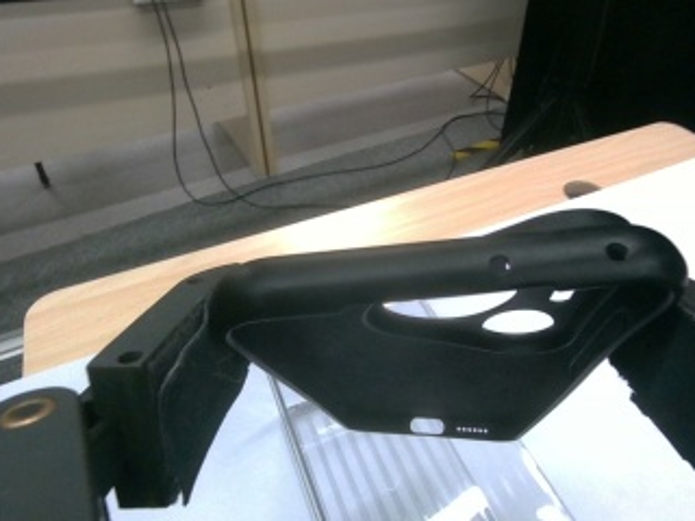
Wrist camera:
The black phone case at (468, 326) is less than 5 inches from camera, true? Yes.
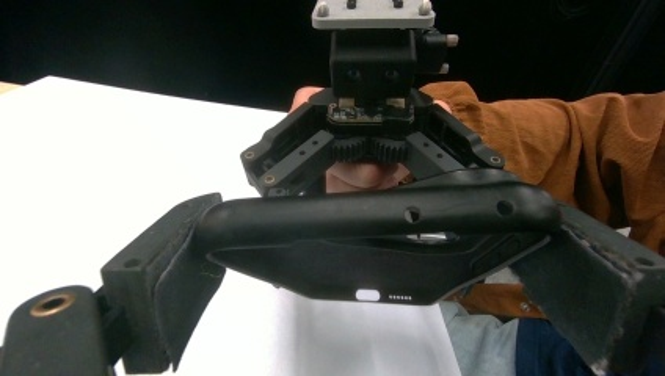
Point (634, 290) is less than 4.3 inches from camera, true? Yes.
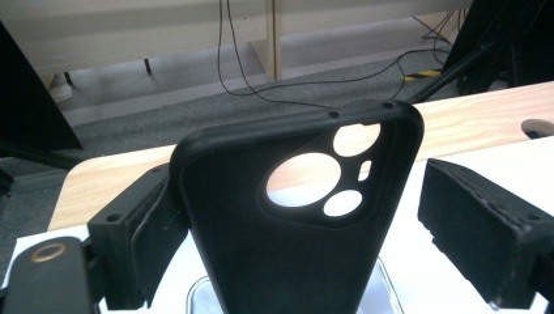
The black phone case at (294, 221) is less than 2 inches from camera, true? No.
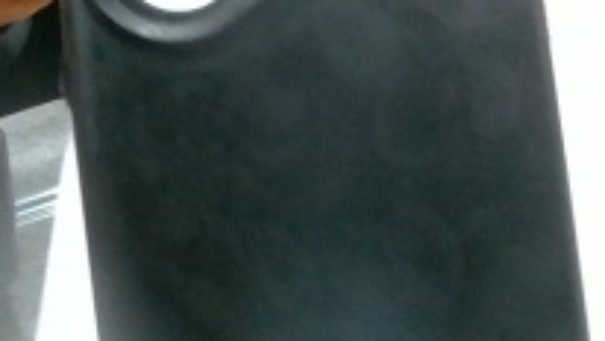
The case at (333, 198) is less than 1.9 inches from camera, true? No.
